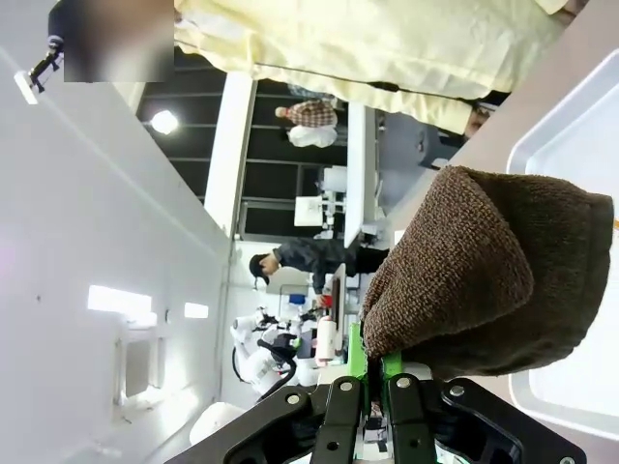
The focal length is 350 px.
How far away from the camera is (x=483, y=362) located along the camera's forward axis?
125 millimetres

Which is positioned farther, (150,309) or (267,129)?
(267,129)

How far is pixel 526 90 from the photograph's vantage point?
40.8 centimetres

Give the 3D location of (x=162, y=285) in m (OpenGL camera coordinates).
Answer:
(-1.479, -0.449, -3.480)

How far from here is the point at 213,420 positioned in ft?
2.932

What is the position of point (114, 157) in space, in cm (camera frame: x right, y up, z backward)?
(-142.3, 64.3, -233.8)

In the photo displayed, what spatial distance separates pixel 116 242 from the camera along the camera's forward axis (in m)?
2.471

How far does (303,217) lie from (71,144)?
414.7 centimetres

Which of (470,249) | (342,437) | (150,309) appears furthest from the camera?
(150,309)

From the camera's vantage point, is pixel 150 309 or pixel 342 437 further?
pixel 150 309

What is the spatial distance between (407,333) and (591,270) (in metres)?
0.088

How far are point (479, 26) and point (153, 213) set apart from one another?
3222 millimetres

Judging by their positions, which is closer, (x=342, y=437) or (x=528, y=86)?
(x=342, y=437)

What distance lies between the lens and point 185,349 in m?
4.132

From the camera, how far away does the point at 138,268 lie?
287.1cm

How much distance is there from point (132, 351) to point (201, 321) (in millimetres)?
2234

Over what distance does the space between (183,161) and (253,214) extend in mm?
1706

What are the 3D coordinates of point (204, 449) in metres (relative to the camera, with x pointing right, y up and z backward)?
(-0.025, -0.052, -0.076)

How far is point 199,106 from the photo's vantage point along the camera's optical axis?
19.872 feet

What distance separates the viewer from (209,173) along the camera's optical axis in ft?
20.954

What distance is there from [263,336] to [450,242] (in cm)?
107.6

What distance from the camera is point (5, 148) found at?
1179 mm

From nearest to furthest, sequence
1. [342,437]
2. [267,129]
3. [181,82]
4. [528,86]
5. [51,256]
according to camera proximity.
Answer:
[342,437] → [528,86] → [51,256] → [181,82] → [267,129]
